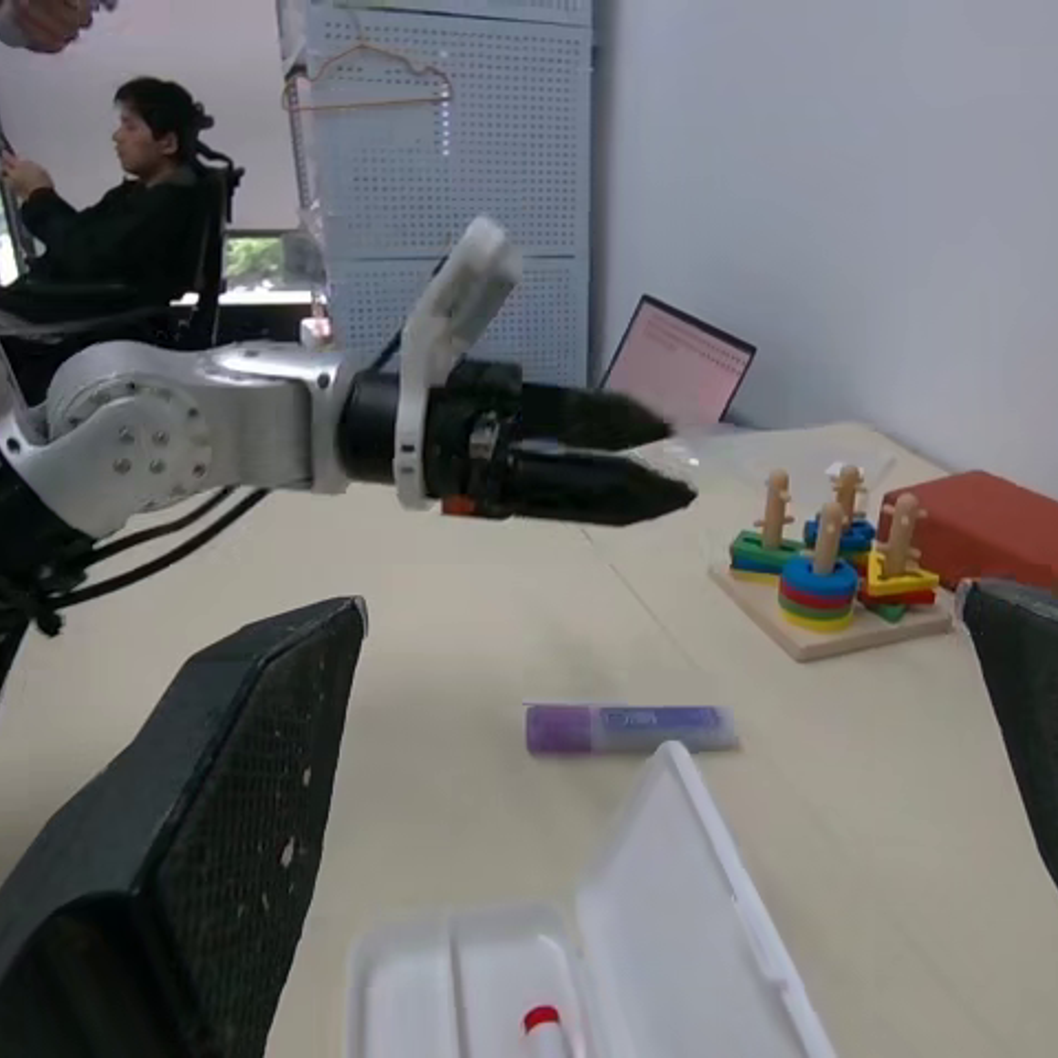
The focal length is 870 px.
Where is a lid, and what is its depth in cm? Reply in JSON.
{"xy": [693, 970], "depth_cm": 27.7}
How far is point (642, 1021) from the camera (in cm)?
30.3
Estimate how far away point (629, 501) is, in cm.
32.9
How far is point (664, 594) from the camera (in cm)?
63.0
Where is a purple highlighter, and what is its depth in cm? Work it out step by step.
Location: (556, 728)
Opposite edges: (527, 729), (735, 729)
Apparent size = 735 - 527 = 208 px
Actual size: about 11.2 cm
Depth = focal length * actual size / apparent size = 870 * 11.2 / 208 = 46.8 cm
